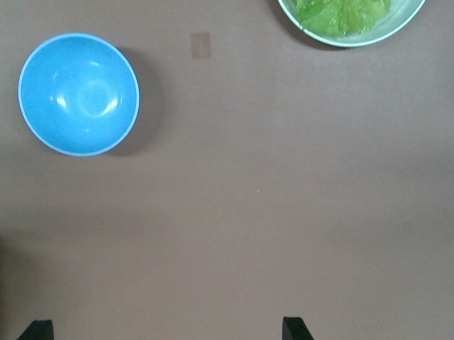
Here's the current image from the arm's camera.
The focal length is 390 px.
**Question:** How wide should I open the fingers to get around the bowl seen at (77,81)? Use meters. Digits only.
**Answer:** 0.133

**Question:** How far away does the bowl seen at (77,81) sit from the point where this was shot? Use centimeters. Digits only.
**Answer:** 46.9

